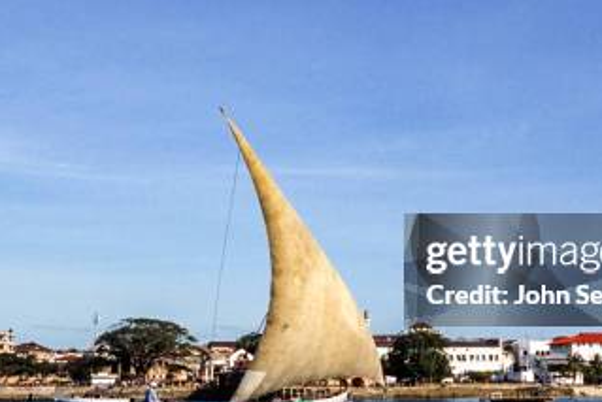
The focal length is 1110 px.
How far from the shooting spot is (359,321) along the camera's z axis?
55.2 m

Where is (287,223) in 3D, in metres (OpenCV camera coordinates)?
(-0.63, 1.10, 52.79)

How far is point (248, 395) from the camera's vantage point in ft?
176

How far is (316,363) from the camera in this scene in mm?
53835

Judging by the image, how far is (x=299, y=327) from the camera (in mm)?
52358

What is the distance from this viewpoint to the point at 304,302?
5249cm

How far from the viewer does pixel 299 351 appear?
5283 centimetres

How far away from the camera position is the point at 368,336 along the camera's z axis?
5557 centimetres

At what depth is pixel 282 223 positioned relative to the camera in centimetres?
5269

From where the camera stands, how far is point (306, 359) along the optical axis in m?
53.3
